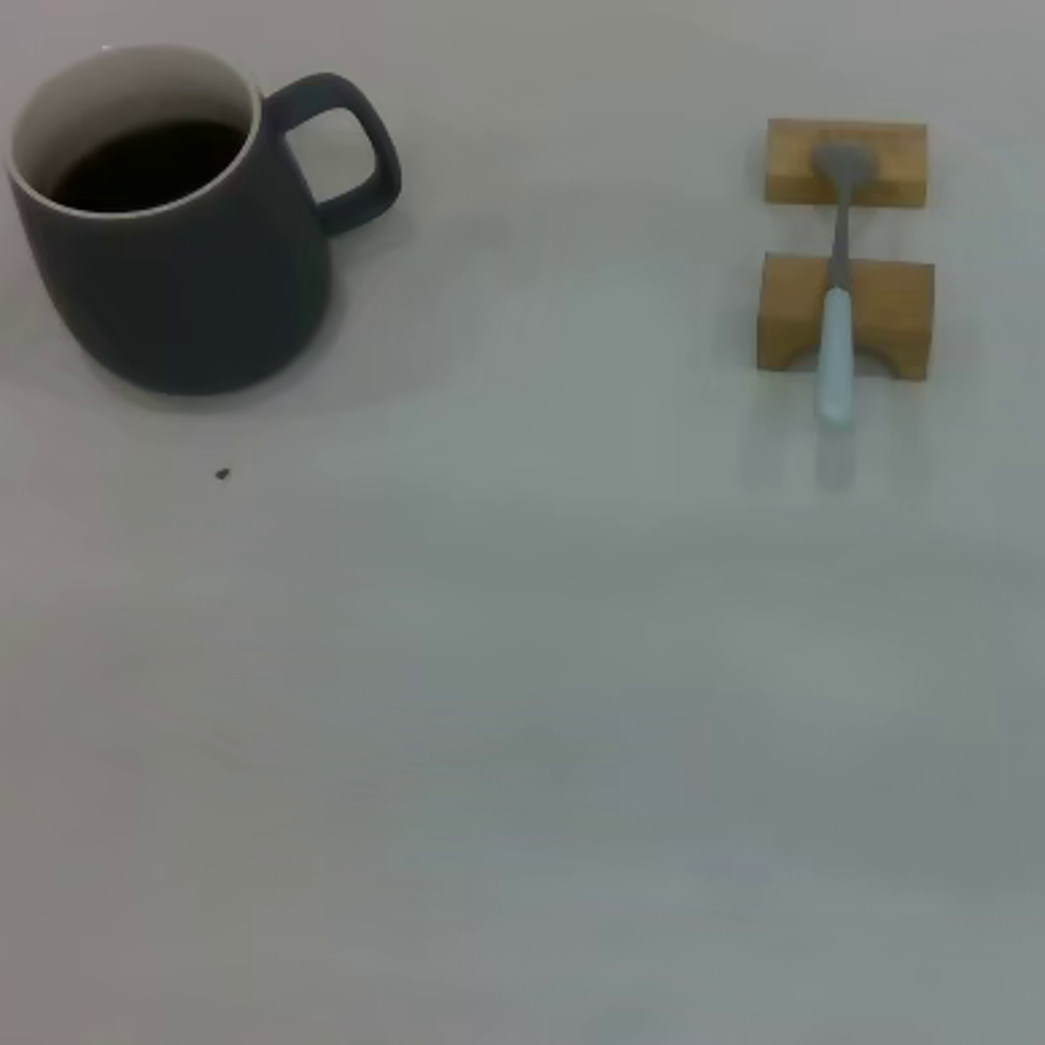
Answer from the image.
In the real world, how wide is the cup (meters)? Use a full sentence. To grasp the cup, the gripper must open about 0.106 m.
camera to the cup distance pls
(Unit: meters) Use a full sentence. The picture puts the cup at a depth of 0.523 m.
